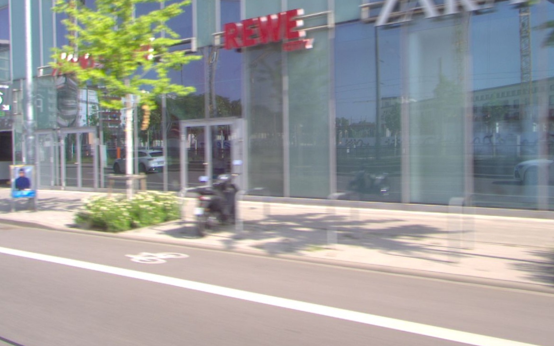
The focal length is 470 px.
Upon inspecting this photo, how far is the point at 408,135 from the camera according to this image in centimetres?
1111

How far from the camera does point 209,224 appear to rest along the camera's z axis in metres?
9.02

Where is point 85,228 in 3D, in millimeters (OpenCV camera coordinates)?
(-4222, 1180, 10865)

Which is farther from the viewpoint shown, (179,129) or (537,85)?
(179,129)

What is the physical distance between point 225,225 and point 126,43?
14.5ft

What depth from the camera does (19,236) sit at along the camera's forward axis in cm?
1014

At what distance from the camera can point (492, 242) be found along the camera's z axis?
759cm

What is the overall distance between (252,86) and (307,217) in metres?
4.77

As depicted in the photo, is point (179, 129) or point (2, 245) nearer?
point (2, 245)

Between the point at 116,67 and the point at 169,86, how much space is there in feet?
4.03

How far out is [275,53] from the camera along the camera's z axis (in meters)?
13.3

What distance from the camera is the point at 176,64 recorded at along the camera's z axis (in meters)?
12.2

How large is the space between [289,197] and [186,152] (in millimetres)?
4344

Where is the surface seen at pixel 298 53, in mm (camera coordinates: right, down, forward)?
(612, -3154, 12694)

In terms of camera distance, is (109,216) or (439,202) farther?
(439,202)

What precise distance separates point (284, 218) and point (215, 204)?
2.08 m

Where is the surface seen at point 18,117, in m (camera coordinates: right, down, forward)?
(-11.41, -2.38, 21.86)

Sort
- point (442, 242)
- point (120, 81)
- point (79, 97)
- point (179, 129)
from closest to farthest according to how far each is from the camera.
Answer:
point (442, 242), point (120, 81), point (179, 129), point (79, 97)

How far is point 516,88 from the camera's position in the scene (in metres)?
9.95

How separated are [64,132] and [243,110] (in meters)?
9.56

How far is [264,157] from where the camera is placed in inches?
543

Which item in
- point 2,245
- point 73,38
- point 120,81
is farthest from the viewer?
point 120,81

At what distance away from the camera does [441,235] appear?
8254 millimetres
